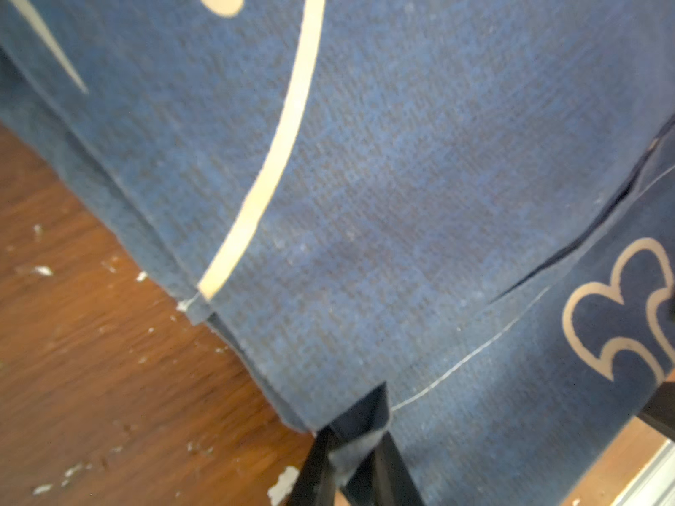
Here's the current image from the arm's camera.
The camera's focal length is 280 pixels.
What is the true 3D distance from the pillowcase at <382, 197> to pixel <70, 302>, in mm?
85 millimetres
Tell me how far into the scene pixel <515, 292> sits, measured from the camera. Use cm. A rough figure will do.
10 centimetres
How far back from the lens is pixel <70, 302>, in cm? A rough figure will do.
7 centimetres
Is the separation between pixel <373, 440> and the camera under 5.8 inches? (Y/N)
Y
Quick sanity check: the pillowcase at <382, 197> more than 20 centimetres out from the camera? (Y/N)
N
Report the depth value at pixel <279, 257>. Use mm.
78 millimetres
